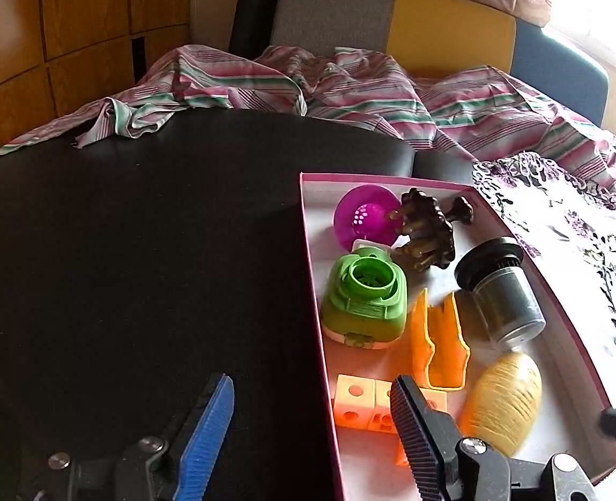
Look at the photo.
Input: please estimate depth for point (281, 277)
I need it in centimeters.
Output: Around 24.6 centimeters.
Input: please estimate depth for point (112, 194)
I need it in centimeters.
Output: Around 32.8 centimeters.
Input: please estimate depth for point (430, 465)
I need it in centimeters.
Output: Around 6.8 centimeters.
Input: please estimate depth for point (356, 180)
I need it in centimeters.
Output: Around 30.4 centimeters.
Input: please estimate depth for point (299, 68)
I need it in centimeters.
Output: Around 77.9 centimeters.
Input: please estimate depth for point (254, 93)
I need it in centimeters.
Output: Around 60.6 centimeters.
